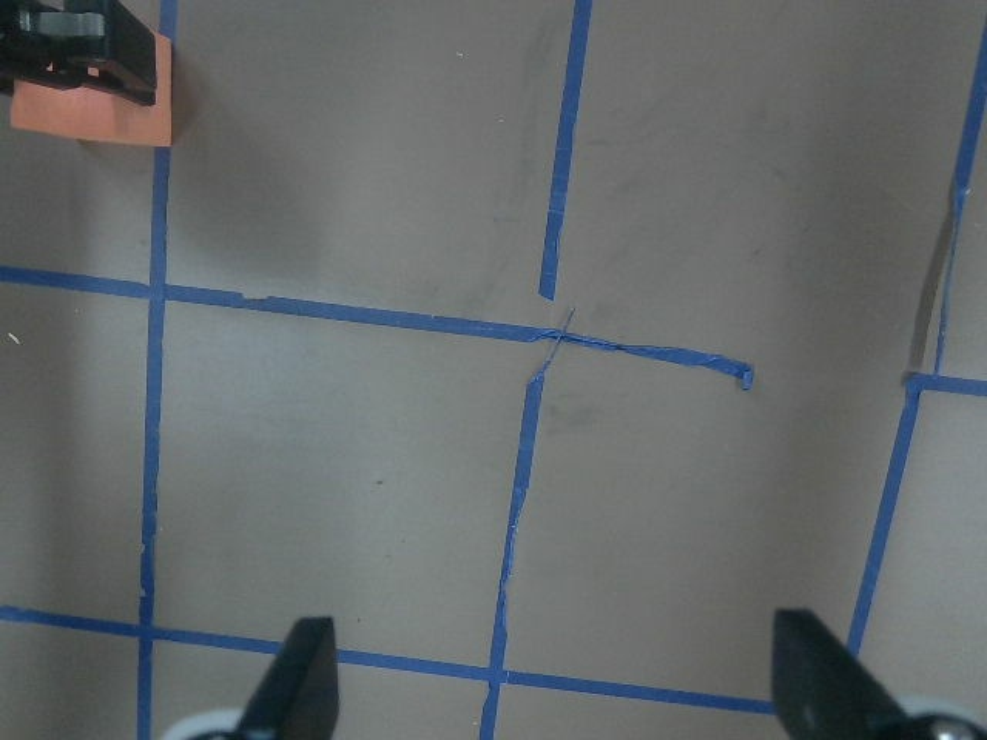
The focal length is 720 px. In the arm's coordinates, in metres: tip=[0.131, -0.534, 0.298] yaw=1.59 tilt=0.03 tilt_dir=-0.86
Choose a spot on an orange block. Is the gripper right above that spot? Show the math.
Orange block: at (87, 114)
Spot straight below the gripper: (529, 405)
Error right in the picture ≈ -0.230 m
Error up in the picture ≈ 0.172 m
Picture right, in the arm's axes = (cos(yaw), sin(yaw)) = (cos(1.59), sin(1.59)) = (-0.019, 1.000)
Picture up, in the arm's axes = (-sin(yaw), cos(yaw)) = (-1.000, -0.019)
Move = error right × picture right + error up × picture up = -0.230 × (-0.019, 1.000) + 0.172 × (-1.000, -0.019) = (-0.168, -0.233) m
Target = tip + move = (0.131, -0.534) + (-0.168, -0.233) = (-0.037, -0.767) m
Length of the move = √((-0.168)² + (-0.233)²) = 0.287 m
Lined up (within 0.02 m)? 0.287 ≥ 0.02, so no
